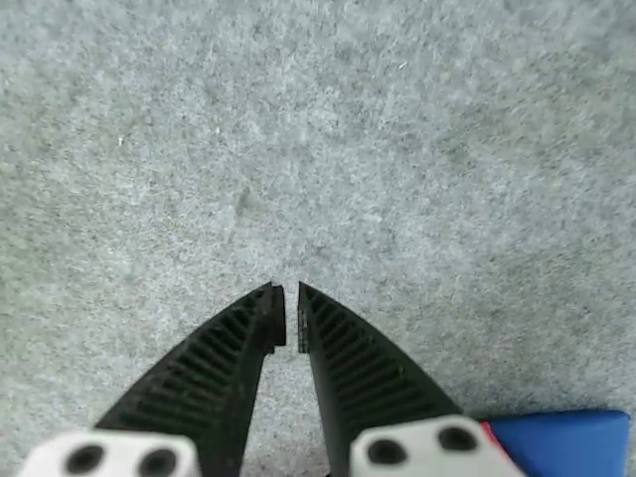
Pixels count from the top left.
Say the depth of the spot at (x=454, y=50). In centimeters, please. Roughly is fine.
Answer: Looks like 16 centimeters.
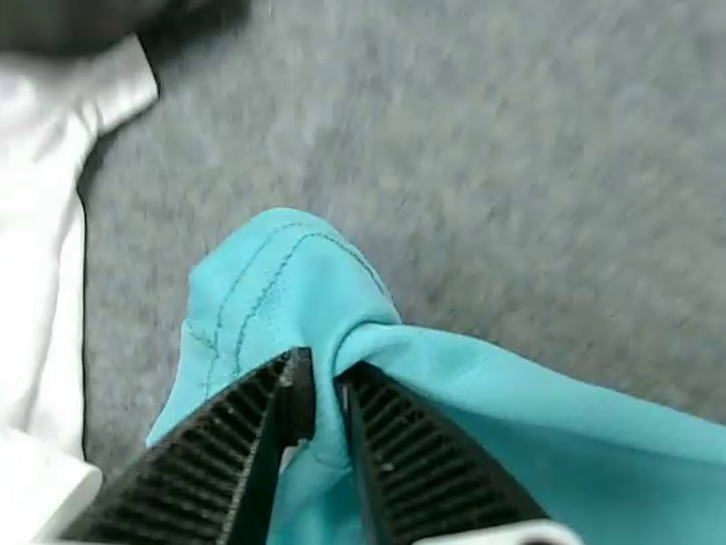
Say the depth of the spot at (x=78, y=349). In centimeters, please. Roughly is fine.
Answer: Looks like 24 centimeters.
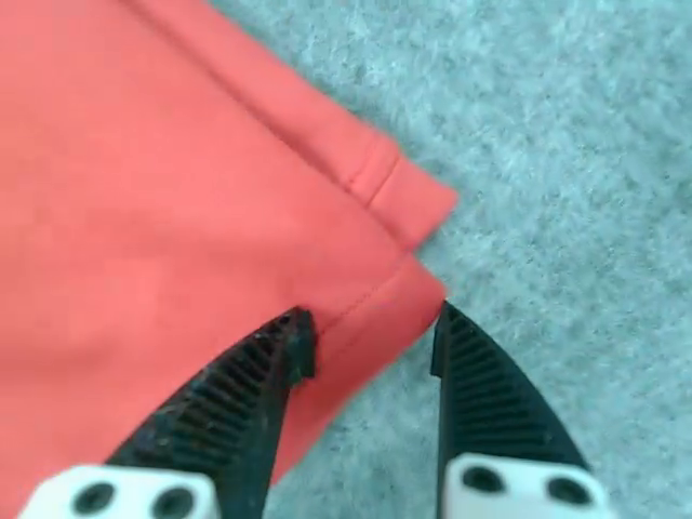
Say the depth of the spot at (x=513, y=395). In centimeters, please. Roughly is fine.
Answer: Looks like 10 centimeters.
